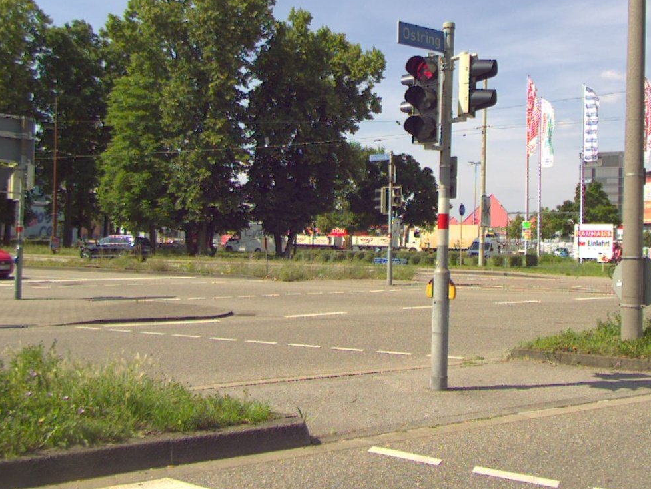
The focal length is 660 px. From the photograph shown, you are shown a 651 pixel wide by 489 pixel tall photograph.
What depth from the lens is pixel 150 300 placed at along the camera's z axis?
47.1ft

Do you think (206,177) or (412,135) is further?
(206,177)

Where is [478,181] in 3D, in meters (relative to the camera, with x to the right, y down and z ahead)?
(8.33, -3.31, 35.91)

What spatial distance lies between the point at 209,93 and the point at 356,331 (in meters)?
36.1

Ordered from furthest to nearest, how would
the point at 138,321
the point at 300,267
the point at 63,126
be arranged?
the point at 63,126 > the point at 300,267 > the point at 138,321

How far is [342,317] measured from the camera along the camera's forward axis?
12161 mm

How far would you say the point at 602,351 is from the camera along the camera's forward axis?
25.4 ft

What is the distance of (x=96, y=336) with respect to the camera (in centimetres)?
941

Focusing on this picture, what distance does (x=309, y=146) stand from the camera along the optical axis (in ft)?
158

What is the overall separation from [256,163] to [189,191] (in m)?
8.71

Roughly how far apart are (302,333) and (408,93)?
476cm

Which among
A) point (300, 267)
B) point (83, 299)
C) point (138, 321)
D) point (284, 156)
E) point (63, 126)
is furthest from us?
point (63, 126)

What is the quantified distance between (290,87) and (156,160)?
11395mm

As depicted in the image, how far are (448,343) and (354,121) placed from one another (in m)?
42.4

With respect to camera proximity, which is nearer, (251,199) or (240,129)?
(251,199)

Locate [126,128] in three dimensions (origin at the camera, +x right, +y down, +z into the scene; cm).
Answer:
(-1480, -829, 4829)

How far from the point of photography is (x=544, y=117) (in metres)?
48.1

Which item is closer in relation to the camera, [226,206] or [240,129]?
[226,206]

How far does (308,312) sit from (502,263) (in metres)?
22.5

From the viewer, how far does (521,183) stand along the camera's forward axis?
42734 millimetres

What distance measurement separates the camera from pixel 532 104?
42345mm

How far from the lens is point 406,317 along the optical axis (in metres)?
12.1

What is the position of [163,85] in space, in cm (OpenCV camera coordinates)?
(-1110, -1043, 4438)
